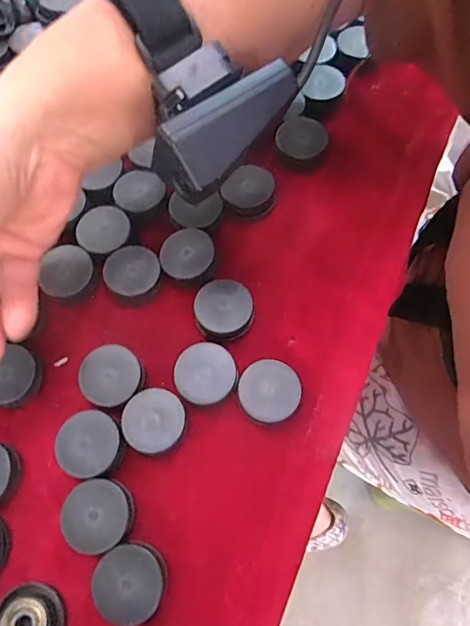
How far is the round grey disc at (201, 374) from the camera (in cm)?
24.8
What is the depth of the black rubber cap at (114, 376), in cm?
24.9
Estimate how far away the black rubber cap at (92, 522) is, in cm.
22.4
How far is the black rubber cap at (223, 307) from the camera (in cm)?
26.1
